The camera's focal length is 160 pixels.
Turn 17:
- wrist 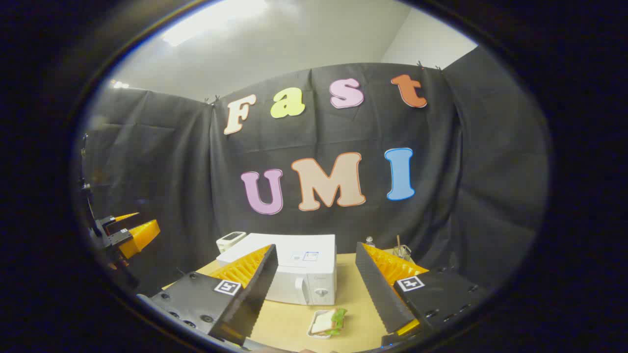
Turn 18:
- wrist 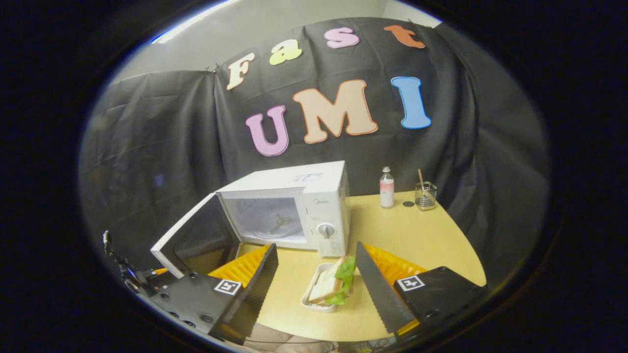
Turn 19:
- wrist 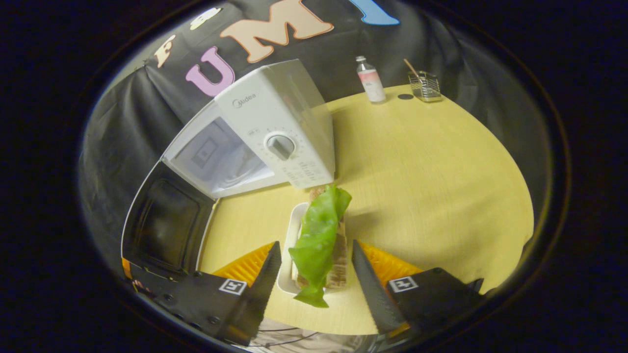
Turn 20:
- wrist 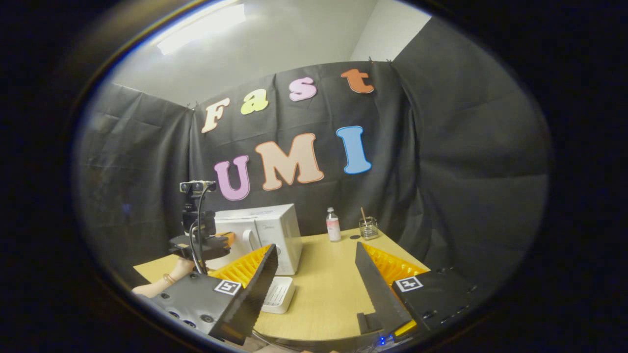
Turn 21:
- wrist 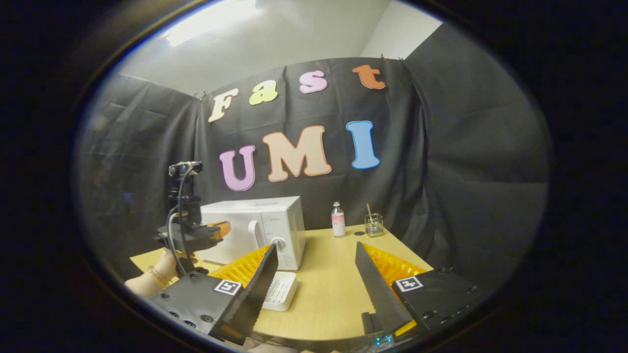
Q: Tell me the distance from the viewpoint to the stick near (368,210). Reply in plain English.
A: The photo places the stick near (368,210) at a depth of 76.7 cm.
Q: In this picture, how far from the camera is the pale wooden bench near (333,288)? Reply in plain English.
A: The estimated depth of the pale wooden bench near (333,288) from the camera is 32.4 cm.
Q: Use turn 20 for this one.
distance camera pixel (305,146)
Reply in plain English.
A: The range from the camera to pixel (305,146) is 88.5 cm.
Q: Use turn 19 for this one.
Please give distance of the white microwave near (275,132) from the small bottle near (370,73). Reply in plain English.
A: The white microwave near (275,132) and the small bottle near (370,73) sit about 38.0 cm from each other.
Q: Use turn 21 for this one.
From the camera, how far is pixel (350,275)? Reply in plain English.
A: From the lens, pixel (350,275) is about 38.5 cm away.
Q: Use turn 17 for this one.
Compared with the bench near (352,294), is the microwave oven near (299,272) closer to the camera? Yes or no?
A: yes
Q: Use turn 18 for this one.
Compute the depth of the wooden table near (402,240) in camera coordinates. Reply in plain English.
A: In camera coordinates, the wooden table near (402,240) has a depth of 41.3 cm.
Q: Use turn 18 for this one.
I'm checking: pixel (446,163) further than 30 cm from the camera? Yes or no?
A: yes
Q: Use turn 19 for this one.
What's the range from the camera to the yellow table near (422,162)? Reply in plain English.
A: From where the picture was taken, the yellow table near (422,162) is about 23.5 cm away.
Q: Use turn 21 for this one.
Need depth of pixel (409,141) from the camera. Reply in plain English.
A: Looking through the camera, pixel (409,141) is about 79.5 cm away.
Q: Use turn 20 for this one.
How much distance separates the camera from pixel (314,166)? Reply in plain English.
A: The scene depth at pixel (314,166) is 88.1 cm.
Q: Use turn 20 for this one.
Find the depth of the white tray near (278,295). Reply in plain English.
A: Looking through the camera, the white tray near (278,295) is about 28.3 cm away.
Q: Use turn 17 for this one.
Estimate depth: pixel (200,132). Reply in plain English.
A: Along the camera's viewing axis, pixel (200,132) is 90.4 cm out.
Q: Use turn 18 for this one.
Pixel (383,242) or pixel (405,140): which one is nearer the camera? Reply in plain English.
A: Depth-wise, of pixel (383,242) and pixel (405,140), the nearer is pixel (383,242).
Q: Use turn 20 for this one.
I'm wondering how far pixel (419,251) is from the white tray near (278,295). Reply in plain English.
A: Measured point to point, the white tray near (278,295) and pixel (419,251) are 97.5 cm apart.
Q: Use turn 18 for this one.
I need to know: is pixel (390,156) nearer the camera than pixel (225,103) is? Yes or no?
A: yes
